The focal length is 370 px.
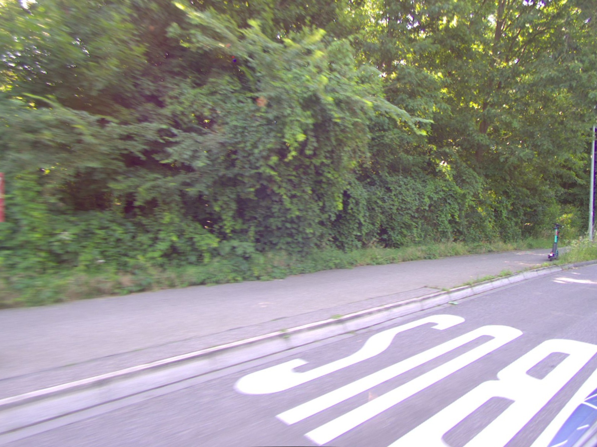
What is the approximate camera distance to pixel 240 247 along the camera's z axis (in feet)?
25.8

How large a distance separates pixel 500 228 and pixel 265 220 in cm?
1317

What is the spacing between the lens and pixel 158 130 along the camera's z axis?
7939mm

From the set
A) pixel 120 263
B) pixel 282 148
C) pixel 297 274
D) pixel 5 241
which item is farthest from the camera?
pixel 282 148

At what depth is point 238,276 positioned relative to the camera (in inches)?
306

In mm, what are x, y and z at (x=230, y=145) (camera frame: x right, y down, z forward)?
(-1532, -1674, 8266)

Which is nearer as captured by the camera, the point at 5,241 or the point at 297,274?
the point at 5,241

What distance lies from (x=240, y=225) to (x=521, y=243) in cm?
1476

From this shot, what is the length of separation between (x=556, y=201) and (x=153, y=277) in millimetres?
23434

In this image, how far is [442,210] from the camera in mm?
15108

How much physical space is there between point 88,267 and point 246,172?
3.68 metres

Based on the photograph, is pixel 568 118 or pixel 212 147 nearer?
pixel 212 147

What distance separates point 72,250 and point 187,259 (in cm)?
217

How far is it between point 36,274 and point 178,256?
2.53m

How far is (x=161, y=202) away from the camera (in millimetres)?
8520

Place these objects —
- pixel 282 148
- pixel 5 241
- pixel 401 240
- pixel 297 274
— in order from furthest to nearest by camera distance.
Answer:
pixel 401 240 → pixel 282 148 → pixel 297 274 → pixel 5 241

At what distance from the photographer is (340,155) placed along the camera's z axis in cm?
1006

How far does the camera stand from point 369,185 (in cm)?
1394

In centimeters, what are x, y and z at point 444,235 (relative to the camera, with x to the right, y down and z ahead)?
(599, 49, 1525)

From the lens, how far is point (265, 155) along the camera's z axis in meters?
8.00

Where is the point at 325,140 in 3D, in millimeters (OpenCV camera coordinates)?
(693, -2047, 9479)

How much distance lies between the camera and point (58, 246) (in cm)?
641

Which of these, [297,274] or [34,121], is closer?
[34,121]
